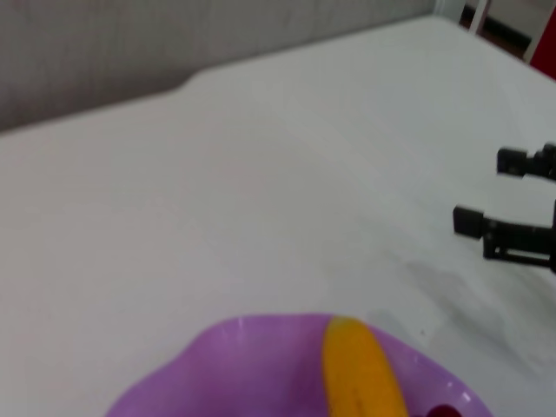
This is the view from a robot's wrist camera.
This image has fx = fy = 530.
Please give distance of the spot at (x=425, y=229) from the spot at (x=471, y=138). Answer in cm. Roughly 15.8 cm
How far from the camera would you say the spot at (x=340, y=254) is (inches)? Roughly 16.2 in
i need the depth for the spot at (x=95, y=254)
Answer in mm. Roughly 390 mm
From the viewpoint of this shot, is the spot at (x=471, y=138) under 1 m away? Yes
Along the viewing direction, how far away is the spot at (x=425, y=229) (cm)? Roughly 44.2 cm
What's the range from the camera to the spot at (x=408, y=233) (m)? Roughly 0.437 m
